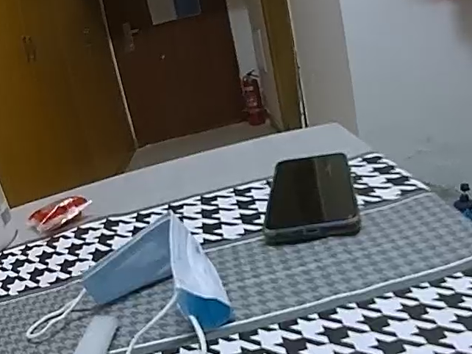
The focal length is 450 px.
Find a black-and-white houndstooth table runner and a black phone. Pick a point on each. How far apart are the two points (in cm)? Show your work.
Black-and-white houndstooth table runner: pixel (223, 214), depth ≈ 42.7 cm
Black phone: pixel (314, 201), depth ≈ 38.8 cm
Gap across the image ≈ 8.5 cm
Depth gap = 42.7 − 38.8 = 3.9 cm
Straight-line distance = √(gap across the image² + depth gap²) = √(8.5² + 3.9²) = 9.4 cm
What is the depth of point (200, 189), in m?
0.499
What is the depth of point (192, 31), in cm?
351.1
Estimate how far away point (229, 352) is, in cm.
25.6
